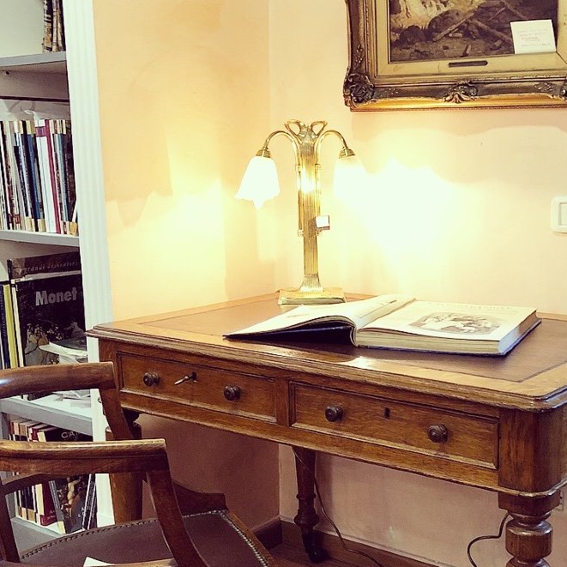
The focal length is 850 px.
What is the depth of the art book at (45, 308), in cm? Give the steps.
Endpoints: (45, 254), (45, 363)
True size ≈ 30.6 cm
Apparent size = 363 − 254 = 109 px
Distance = focal length × true size / apparent size = 850 × 30.6 / 109 = 238.6 cm
